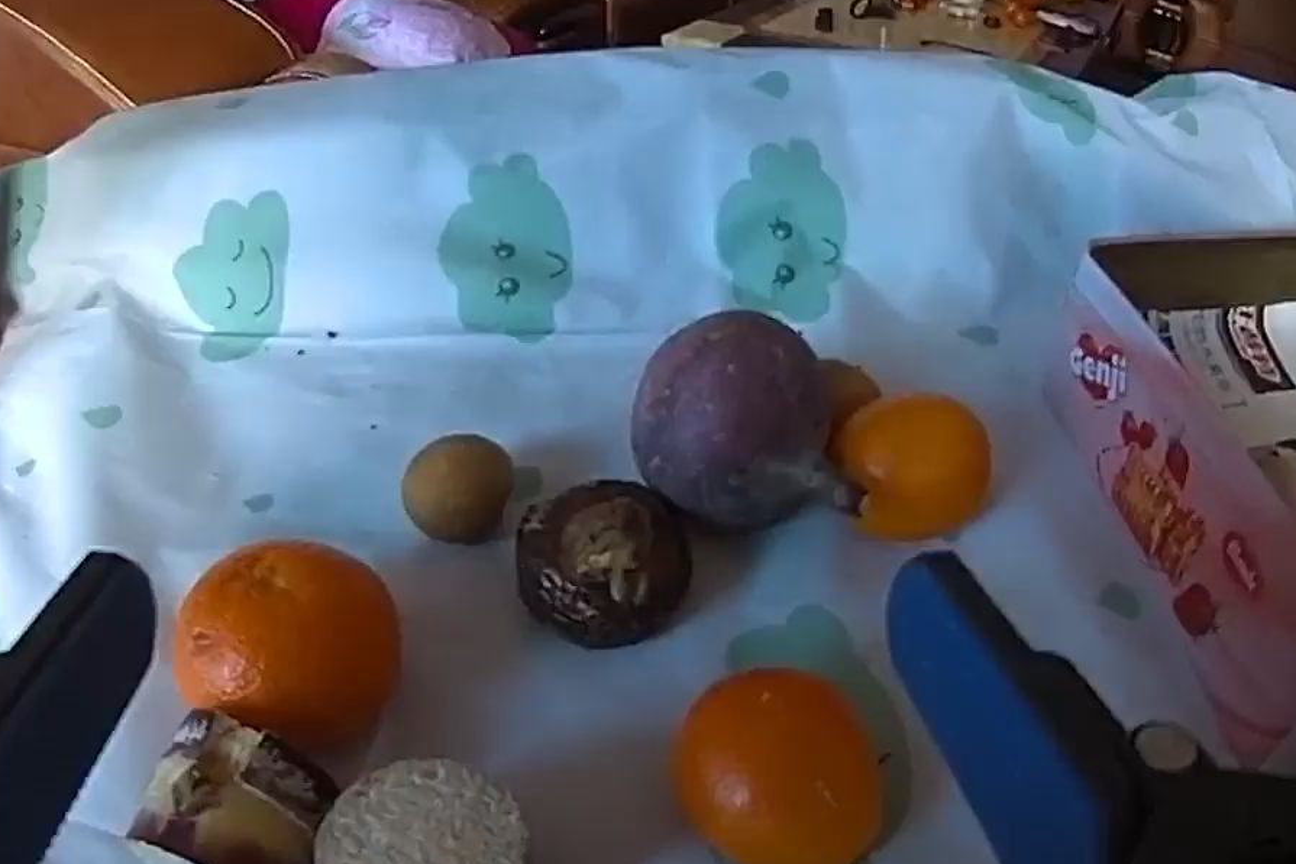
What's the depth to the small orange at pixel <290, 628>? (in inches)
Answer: Close to 6.1 inches.
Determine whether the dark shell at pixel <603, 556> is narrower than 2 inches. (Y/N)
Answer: Y.
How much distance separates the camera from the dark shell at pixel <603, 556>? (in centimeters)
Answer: Estimated at 17.6 centimeters.
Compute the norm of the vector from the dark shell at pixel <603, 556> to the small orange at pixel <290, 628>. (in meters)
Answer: Somewhere around 0.064 meters.
